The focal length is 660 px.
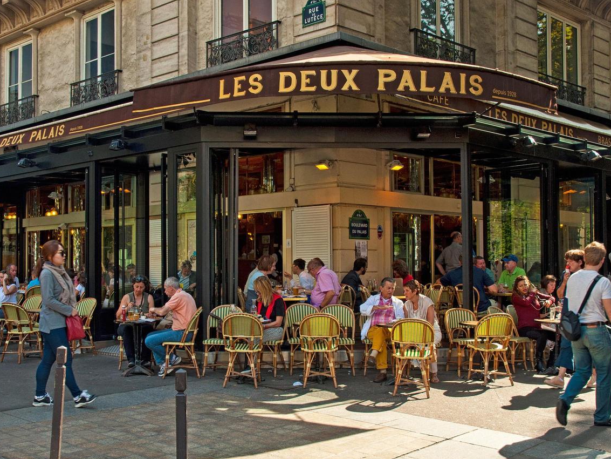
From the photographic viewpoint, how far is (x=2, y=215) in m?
16.2

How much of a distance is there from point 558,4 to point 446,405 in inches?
500

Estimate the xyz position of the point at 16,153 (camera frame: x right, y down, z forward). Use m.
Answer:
(-6.01, -1.59, 13.58)

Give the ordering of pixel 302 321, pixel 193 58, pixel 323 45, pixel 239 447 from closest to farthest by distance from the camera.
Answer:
pixel 239 447
pixel 302 321
pixel 323 45
pixel 193 58

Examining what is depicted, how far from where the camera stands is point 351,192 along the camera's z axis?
12.2 meters

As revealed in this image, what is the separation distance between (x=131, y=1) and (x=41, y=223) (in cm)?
617

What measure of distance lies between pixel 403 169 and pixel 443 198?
1.28 metres

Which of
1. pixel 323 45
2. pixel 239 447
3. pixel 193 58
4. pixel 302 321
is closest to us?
pixel 239 447

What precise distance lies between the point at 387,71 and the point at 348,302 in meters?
4.62

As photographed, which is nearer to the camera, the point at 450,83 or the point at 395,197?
the point at 450,83

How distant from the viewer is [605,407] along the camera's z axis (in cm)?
598

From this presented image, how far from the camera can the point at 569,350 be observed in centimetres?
802

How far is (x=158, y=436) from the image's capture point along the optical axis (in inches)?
233

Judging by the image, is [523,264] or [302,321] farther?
[523,264]

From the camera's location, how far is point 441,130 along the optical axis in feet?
32.4

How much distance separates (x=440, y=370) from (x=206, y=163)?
4.53 meters

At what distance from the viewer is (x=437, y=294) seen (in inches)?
446

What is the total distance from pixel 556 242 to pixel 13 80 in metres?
15.3

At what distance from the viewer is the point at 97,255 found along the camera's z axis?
11860 millimetres

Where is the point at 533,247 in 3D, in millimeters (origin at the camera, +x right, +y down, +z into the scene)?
(4264, 337, 12304)

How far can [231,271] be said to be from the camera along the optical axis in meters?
9.91

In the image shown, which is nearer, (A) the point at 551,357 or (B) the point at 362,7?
(A) the point at 551,357

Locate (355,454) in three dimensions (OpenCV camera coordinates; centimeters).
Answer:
(41, 183, 536)
